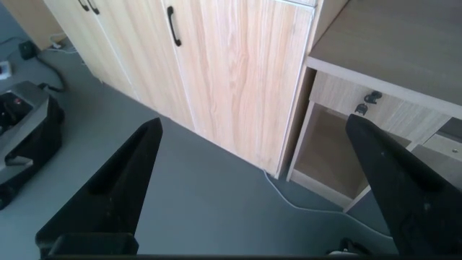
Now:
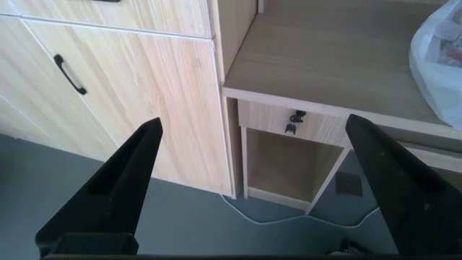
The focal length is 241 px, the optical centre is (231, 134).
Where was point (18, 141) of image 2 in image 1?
[101, 86]
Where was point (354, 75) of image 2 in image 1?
[443, 69]
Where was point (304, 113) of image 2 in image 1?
[381, 96]
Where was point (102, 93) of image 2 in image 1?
[194, 48]
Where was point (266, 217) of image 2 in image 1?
[303, 203]
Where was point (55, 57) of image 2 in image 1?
[168, 8]
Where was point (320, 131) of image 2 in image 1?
[391, 118]
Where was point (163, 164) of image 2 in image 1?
[222, 128]
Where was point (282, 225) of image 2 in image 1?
[317, 215]
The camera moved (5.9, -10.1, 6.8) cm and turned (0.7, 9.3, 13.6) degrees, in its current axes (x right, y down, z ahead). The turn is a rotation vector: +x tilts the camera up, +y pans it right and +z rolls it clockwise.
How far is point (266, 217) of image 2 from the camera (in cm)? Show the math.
Same point in image 1: (303, 203)
Lens distortion: small
Without the rotation = (303, 203) rotated by (-0.7, -9.3, -13.6) degrees = (276, 190)
Disparity in y = 190 - 217 = -27 px
Pixels from centre = 190 - 134 = 56 px
Depth = (focal length × move down - pixels from centre × move ahead) / disparity = (241 × (-10.1) - 56 × 6.8) / (-27) = (-2434.1 - 380.8) / (-27) = -2814.9 / (-27) = 104.3 cm
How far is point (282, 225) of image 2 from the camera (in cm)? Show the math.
Same point in image 1: (317, 215)
Lens distortion: small
Without the rotation = (317, 215) rotated by (-0.7, -9.3, -13.6) degrees = (291, 197)
Disparity in y = 197 - 225 = -28 px
Pixels from centre = 197 - 134 = 63 px
Depth = (focal length × move down - pixels from centre × move ahead) / disparity = (241 × (-10.1) - 63 × 6.8) / (-28) = (-2434.1 - 428.4) / (-28) = -2862.5 / (-28) = 102.2 cm
